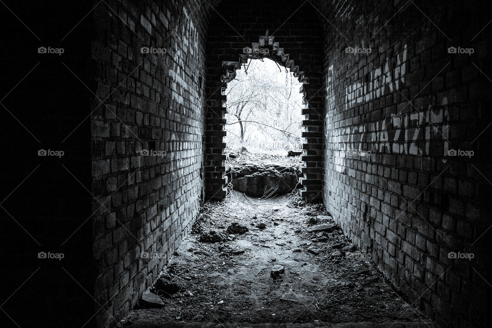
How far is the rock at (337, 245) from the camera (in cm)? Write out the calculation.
Edge pixels: (329, 246), (343, 245)
Actual size ≈ 18.5 cm
Apparent size = sqrt((343 - 329)^2 + (246 - 245)^2) = 14 px
Focal length ≈ 310 px
Distance from the camera = focal length * actual size / apparent size = 310 * 18.5 / 14 = 409.6 cm
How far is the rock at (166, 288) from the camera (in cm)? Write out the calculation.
Edge pixels: (154, 282), (178, 292)
Actual size ≈ 23.3 cm
Apparent size = sqrt((178 - 154)^2 + (292 - 282)^2) = 26 px
Distance from the camera = focal length * actual size / apparent size = 310 * 23.3 / 26 = 277.8 cm
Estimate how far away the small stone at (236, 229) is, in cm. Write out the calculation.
Edge pixels: (226, 228), (248, 229)
Actual size ≈ 32.3 cm
Apparent size = sqrt((248 - 226)^2 + (229 - 228)^2) = 22 px
Distance from the camera = focal length * actual size / apparent size = 310 * 32.3 / 22 = 455.1 cm
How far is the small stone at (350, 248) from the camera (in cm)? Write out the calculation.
Edge pixels: (342, 247), (356, 248)
Actual size ≈ 17.3 cm
Apparent size = sqrt((356 - 342)^2 + (248 - 247)^2) = 14 px
Distance from the camera = focal length * actual size / apparent size = 310 * 17.3 / 14 = 383.1 cm
